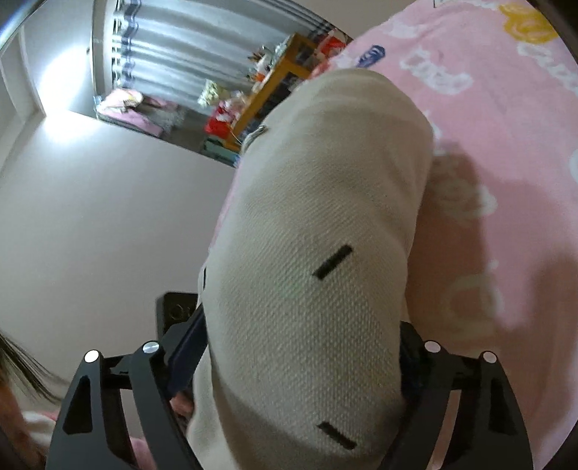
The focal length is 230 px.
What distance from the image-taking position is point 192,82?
1883 millimetres

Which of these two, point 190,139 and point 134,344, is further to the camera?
point 190,139

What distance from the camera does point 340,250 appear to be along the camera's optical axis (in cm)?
7.7

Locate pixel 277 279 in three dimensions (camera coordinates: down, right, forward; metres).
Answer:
(0.015, -0.004, 0.076)

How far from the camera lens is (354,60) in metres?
0.445

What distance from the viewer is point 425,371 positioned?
6.4 centimetres

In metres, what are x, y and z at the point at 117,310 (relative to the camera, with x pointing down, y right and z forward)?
(0.496, -1.150, 1.155)

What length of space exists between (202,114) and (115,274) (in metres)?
1.989

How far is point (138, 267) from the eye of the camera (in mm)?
1307

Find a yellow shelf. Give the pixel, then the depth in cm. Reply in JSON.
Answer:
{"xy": [268, 90], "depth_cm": 137.7}

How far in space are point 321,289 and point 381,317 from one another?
25mm

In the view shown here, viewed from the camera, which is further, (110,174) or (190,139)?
(190,139)

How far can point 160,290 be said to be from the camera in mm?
1364

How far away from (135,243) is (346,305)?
1.654 meters

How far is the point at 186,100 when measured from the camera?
2.109m

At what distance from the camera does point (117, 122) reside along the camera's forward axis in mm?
1625

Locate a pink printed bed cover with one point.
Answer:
[507, 189]

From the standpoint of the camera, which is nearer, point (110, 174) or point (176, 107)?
point (110, 174)

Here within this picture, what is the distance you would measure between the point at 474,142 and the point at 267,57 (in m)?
1.773
